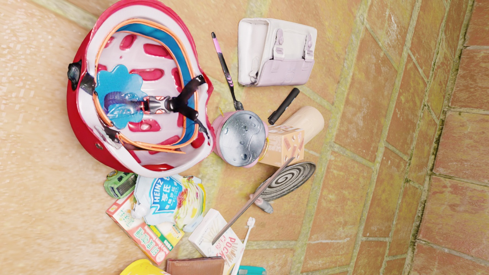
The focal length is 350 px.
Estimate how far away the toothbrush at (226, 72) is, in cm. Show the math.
Edge pixels: (211, 33), (240, 110)
Physical span parallel to the image plane ≈ 17.1 cm
Span in pixels = √((240 − 211)² + (110 − 33)²) = 82 px
Distance from the camera = focal length × physical span / span in pixels = 350 × 17.1 / 82 = 73.0 cm
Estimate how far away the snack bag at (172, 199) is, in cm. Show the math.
Edge pixels: (131, 211), (204, 210)
Physical span parallel to the image plane ≈ 13.1 cm
Span in pixels = √((204 − 131)² + (211 − 210)²) = 73 px
Distance from the camera = focal length × physical span / span in pixels = 350 × 13.1 / 73 = 62.8 cm
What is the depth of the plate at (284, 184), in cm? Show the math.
Edge pixels: (265, 200), (310, 161)
Physical span parallel to the image plane ≈ 15.0 cm
Span in pixels = √((310 − 265)² + (200 − 161)²) = 60 px
Distance from the camera = focal length × physical span / span in pixels = 350 × 15.0 / 60 = 87.5 cm
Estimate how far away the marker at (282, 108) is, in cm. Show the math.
Edge pixels: (297, 88), (269, 123)
Physical span parallel to the image plane ≈ 11.6 cm
Span in pixels = √((297 − 269)² + (123 − 88)²) = 45 px
Distance from the camera = focal length × physical span / span in pixels = 350 × 11.6 / 45 = 90.2 cm
